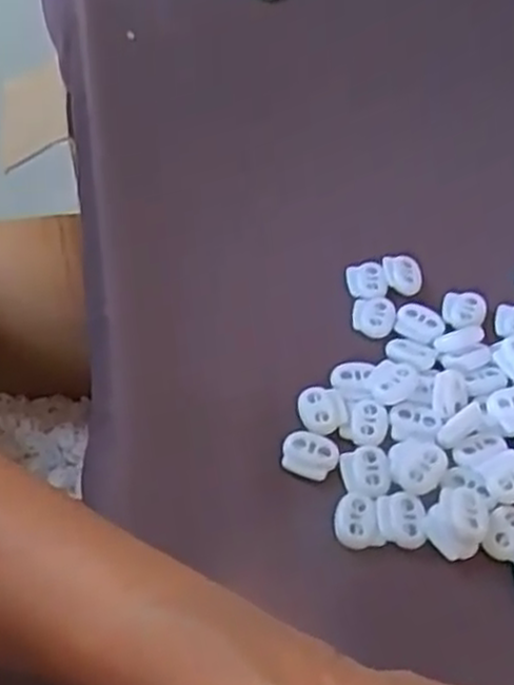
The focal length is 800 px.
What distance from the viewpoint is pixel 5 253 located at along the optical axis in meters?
0.739

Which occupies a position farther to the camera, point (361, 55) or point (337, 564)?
point (361, 55)

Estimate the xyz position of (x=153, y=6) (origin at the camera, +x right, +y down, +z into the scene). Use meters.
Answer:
(-0.080, -0.259, 0.621)

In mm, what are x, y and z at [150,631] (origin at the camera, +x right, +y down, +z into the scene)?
(-28, 76, 209)

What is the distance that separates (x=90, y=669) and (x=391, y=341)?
19.9 cm

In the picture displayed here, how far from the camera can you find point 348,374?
0.346m

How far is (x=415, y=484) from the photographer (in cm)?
31.0

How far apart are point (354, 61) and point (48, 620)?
510 mm

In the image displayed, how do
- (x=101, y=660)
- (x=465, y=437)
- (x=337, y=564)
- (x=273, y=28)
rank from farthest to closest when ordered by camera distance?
(x=273, y=28) > (x=465, y=437) > (x=337, y=564) > (x=101, y=660)

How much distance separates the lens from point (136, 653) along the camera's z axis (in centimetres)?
21.0

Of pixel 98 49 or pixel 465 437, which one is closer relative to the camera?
pixel 465 437

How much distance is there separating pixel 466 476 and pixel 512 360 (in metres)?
0.064

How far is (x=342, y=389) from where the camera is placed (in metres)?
0.343

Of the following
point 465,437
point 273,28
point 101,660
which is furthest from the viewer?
point 273,28

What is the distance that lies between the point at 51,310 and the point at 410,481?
0.561 m

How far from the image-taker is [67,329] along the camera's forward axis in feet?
2.695

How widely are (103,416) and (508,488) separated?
0.168 meters

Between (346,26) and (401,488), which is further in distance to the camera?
(346,26)

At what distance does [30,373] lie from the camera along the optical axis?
2.847 feet

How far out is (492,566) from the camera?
298 mm

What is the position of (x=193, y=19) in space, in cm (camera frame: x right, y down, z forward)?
(-4.8, -24.2, 60.6)

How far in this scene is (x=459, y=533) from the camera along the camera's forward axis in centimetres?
29.4

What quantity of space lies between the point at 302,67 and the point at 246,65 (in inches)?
1.67
